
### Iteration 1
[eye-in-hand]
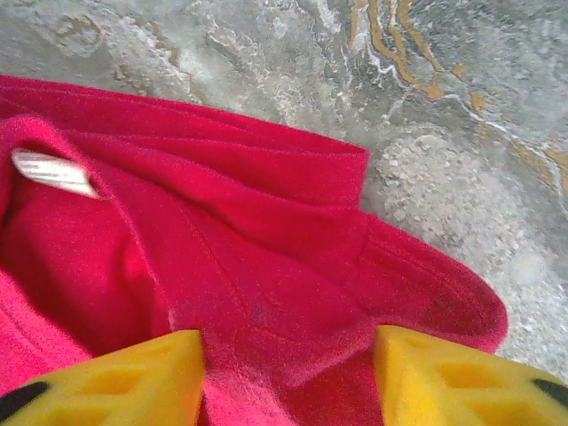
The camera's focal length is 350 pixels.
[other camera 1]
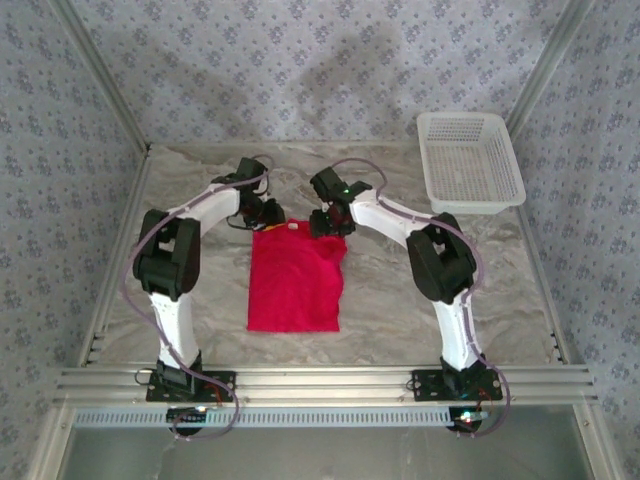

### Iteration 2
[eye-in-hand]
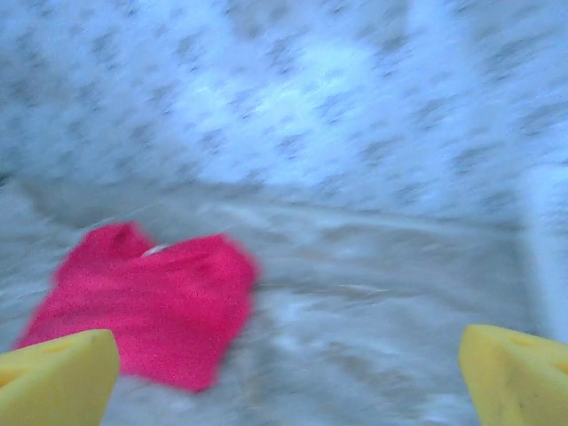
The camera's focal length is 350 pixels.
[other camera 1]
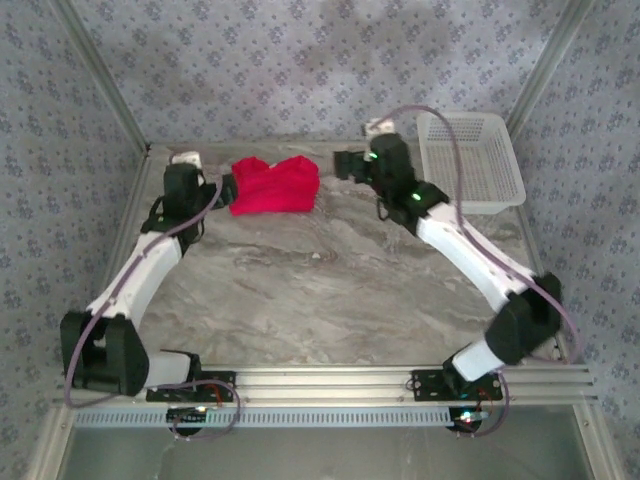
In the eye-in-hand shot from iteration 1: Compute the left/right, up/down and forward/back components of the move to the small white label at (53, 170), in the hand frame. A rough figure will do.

3 inches left, 1 inch up, 2 inches forward

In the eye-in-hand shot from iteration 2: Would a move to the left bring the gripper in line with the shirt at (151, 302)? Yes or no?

yes

